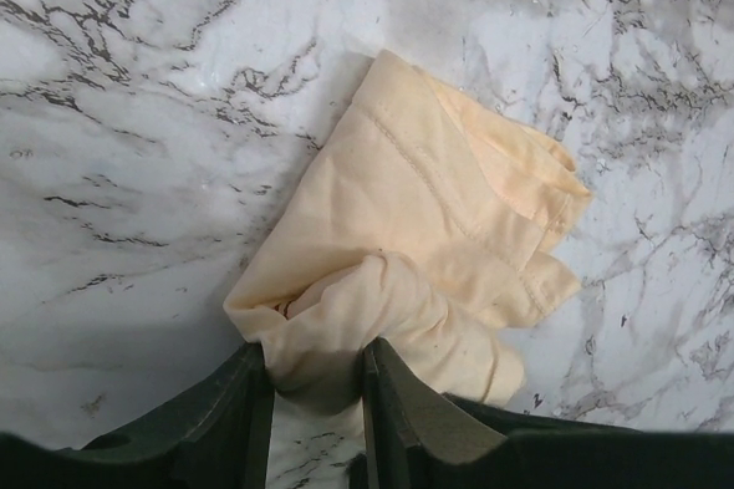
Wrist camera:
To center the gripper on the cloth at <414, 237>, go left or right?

right

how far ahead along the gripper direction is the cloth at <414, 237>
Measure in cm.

Looks like 3.2 centimeters.

